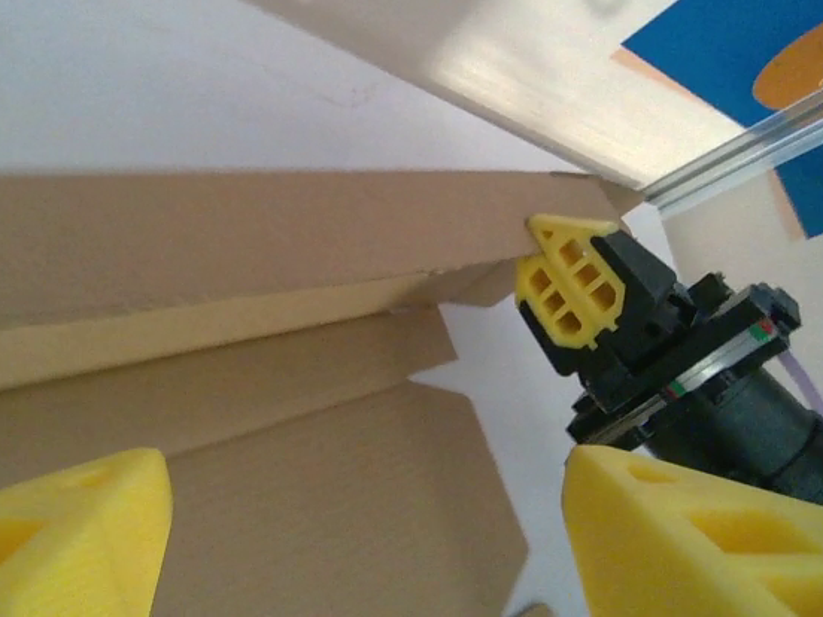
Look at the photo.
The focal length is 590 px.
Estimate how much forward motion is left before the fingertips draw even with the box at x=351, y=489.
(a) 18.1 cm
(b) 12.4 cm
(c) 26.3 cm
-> (a)
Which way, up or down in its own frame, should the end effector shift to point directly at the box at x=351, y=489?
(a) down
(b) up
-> (a)
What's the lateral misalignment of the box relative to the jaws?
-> 0.6 cm left
